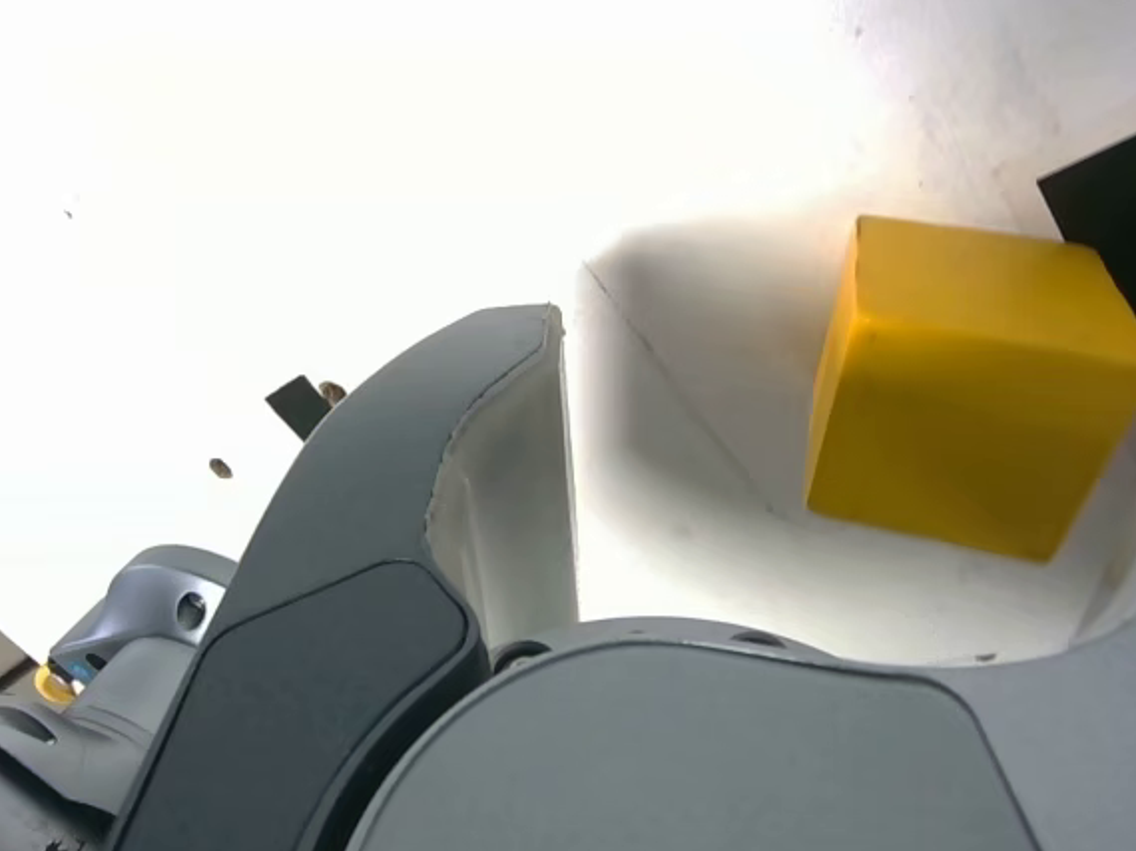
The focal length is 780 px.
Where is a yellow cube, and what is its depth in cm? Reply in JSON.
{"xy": [971, 389], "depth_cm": 11.3}
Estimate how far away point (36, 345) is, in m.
0.25
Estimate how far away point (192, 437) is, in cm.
25.0
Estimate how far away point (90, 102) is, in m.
0.19
